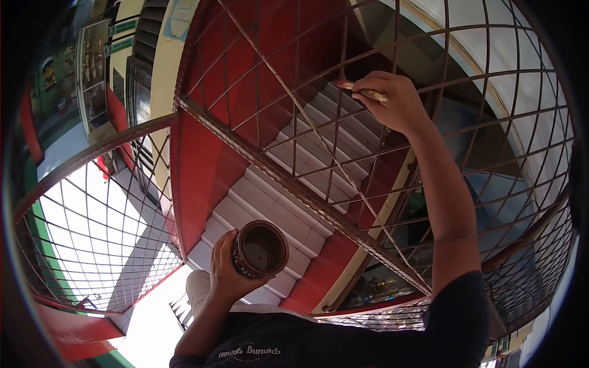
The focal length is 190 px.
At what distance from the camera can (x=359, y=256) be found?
4.355 feet

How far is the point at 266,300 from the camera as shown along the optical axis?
198.6cm

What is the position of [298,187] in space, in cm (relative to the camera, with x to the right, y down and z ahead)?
(1.0, 0.0, 55.5)

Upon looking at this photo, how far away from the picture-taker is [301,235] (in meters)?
2.41

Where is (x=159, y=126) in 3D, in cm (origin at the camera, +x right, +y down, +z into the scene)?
(-46.7, -21.2, 50.1)

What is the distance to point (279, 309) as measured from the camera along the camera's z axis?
52.1 centimetres

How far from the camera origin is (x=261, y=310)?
50.2 centimetres

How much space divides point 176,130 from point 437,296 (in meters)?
0.86

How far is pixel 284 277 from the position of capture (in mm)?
2193

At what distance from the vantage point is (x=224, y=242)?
12.33 inches

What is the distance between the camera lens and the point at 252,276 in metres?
0.31

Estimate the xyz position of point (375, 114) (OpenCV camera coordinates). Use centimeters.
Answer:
(12.4, -11.3, 25.9)

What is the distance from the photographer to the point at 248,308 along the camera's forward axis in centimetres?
48.9
